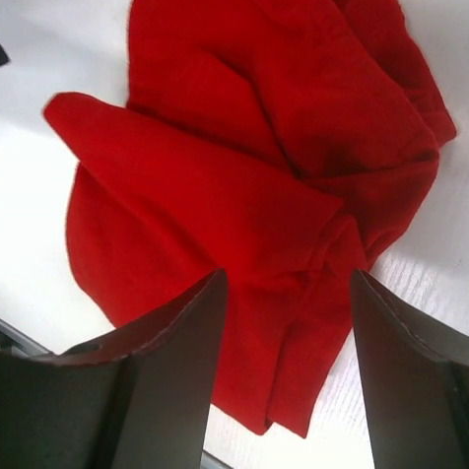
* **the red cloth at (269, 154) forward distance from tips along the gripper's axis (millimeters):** 62
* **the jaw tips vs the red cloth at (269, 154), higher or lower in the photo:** lower
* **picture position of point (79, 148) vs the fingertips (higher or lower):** higher
